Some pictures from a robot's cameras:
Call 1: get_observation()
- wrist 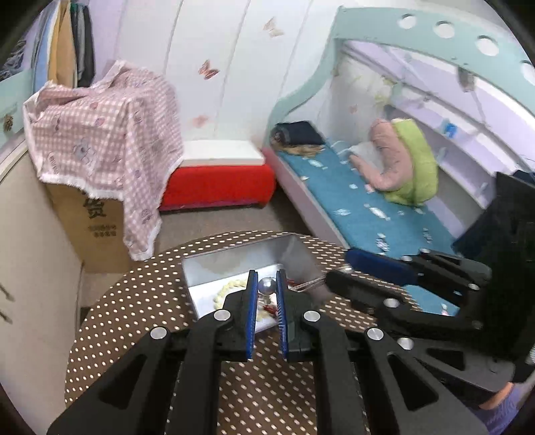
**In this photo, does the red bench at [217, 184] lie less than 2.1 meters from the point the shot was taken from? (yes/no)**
yes

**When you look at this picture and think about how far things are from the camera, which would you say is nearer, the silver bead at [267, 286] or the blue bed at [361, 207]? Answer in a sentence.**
It's the silver bead.

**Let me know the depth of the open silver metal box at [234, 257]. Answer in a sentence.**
I'd estimate 0.24 meters.

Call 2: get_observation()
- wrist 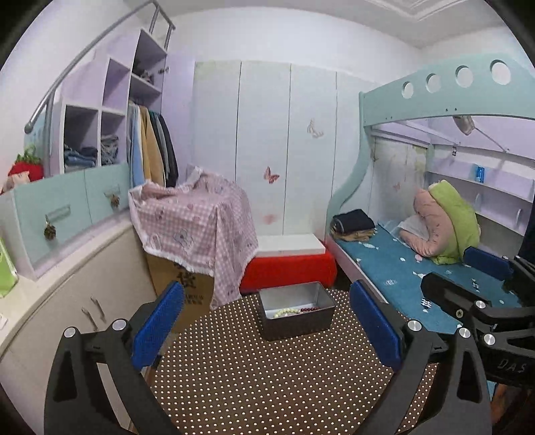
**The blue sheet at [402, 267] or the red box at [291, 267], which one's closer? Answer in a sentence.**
That would be the blue sheet.

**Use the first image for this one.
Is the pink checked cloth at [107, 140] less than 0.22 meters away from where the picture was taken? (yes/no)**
no

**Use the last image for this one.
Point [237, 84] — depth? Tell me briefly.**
Maybe 1.35 meters.

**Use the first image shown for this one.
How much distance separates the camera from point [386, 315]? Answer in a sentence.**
It's roughly 0.09 meters from the lens.

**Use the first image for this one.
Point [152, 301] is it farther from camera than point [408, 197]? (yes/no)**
no

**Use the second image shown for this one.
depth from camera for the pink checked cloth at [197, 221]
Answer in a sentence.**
It's about 0.87 meters away.

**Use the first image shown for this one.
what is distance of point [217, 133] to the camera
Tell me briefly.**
Approximately 1.34 meters.

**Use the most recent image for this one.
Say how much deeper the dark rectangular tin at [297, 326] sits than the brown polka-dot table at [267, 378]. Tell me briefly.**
About 0.09 meters.

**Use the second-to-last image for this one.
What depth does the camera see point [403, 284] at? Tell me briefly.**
About 0.12 meters.

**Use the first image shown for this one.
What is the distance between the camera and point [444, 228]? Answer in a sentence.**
Its depth is about 1.24 meters.

